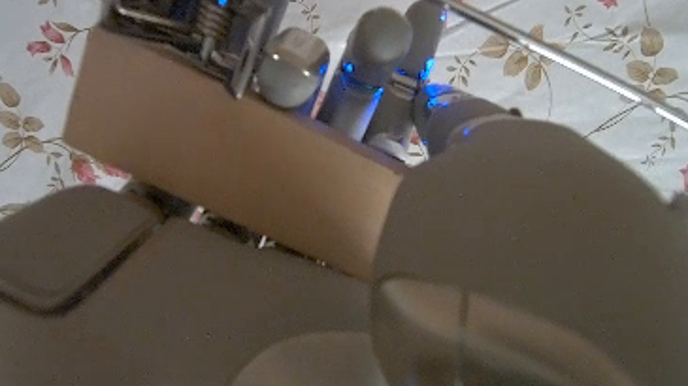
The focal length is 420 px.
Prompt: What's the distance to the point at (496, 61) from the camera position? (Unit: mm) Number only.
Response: 382

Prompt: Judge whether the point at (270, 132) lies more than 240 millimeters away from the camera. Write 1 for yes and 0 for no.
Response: 0

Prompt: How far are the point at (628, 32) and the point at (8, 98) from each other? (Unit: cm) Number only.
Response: 57.4

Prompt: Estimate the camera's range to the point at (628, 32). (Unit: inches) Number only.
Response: 14.9

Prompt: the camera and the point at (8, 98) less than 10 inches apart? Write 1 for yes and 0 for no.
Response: 0

